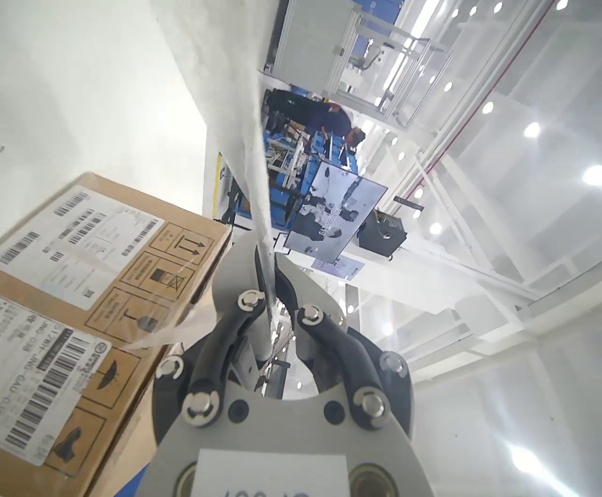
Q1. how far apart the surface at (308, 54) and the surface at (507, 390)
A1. 6.34 m

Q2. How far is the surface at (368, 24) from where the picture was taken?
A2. 2.50 m

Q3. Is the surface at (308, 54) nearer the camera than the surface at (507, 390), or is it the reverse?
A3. the surface at (308, 54)

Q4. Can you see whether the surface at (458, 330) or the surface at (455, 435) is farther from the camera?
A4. the surface at (458, 330)

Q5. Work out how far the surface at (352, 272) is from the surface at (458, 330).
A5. 2.48 m

